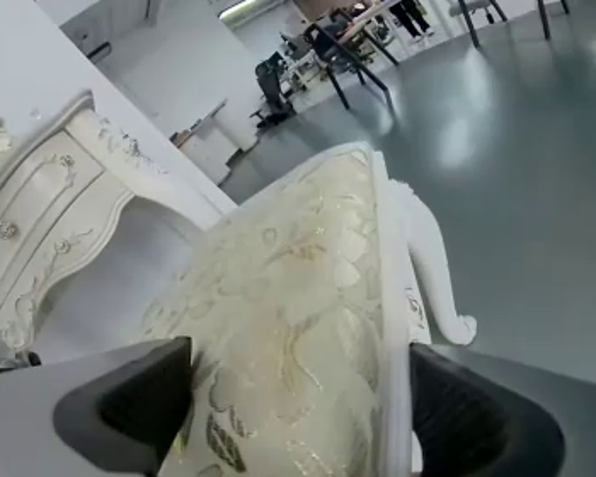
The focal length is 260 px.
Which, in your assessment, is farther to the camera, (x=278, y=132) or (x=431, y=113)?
(x=278, y=132)

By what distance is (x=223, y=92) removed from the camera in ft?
11.071

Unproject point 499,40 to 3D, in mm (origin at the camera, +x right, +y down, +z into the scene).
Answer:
(1101, -1060, 935)

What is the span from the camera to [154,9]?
8.203 ft

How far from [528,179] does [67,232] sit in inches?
39.60

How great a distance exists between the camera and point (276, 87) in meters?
3.280

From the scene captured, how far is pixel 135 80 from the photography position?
268.5 cm

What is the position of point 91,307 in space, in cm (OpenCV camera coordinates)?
(-71.1, 24.8, 74.2)

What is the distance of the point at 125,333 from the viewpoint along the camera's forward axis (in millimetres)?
817

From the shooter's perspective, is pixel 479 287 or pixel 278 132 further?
pixel 278 132

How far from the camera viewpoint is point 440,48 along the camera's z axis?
4.476 ft

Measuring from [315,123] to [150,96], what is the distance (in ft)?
7.808

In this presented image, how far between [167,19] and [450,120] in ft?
14.056

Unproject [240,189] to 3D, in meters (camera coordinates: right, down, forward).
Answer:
(-0.516, -0.434, 2.253)

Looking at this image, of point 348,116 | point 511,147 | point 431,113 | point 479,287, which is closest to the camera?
point 479,287

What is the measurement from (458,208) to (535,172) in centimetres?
22.5

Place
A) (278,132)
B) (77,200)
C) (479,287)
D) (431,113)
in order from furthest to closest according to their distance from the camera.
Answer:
(278,132) → (431,113) → (479,287) → (77,200)

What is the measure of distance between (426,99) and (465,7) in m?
0.661

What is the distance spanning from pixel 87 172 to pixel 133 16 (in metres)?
3.980

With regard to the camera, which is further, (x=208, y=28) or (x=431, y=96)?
(x=208, y=28)

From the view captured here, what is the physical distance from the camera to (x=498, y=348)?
0.368 metres

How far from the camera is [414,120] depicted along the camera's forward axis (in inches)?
41.20

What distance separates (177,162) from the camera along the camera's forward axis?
2.883 ft
